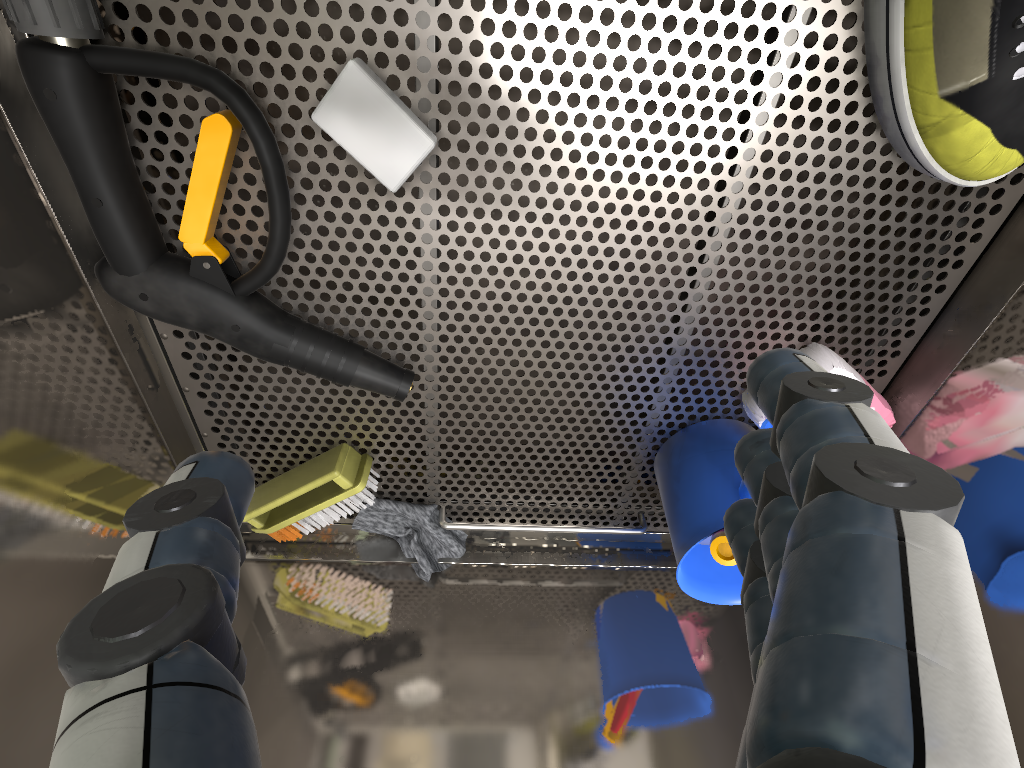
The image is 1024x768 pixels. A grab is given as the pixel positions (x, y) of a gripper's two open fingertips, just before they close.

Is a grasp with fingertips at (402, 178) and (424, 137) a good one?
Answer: No

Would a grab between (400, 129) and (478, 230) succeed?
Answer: No

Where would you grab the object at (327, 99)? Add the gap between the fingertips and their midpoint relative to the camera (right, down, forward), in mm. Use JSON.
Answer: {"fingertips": [[348, 164], [411, 83]], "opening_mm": 66, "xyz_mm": [-85, -165, 309]}

